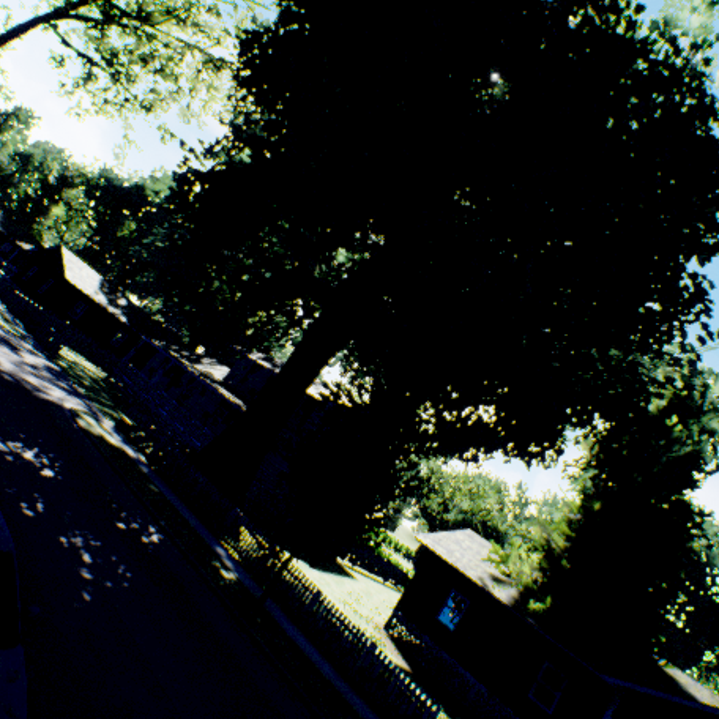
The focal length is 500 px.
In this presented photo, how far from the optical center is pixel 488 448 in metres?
27.4

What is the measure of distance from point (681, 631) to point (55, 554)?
94.2 metres

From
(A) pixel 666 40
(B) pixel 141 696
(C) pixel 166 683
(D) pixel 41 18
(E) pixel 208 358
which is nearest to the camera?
(B) pixel 141 696

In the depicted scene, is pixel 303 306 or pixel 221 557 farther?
pixel 303 306

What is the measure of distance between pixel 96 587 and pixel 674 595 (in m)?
34.8

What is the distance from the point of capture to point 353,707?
13609 mm

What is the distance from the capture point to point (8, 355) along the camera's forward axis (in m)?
24.7

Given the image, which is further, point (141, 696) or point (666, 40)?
point (666, 40)

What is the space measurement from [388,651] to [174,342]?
4659 centimetres

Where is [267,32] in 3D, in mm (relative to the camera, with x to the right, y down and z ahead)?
(-4425, -15861, 23817)

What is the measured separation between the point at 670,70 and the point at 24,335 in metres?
37.4

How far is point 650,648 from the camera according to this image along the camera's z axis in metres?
22.8

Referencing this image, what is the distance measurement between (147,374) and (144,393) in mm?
10258

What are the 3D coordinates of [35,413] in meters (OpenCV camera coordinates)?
(-11.62, 1.91, 18.87)

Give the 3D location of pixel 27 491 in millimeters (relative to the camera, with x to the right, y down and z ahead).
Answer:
(-7778, 3065, 12439)

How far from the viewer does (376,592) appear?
35.6 m

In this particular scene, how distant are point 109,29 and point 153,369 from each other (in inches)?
1102

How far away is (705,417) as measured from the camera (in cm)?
2131

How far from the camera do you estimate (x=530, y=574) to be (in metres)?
24.8

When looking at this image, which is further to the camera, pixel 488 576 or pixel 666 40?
pixel 488 576

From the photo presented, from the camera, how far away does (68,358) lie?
1495 inches

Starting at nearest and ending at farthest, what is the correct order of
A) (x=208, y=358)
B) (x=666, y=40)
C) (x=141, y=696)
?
(x=141, y=696), (x=666, y=40), (x=208, y=358)

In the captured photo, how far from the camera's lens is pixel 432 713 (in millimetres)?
13912
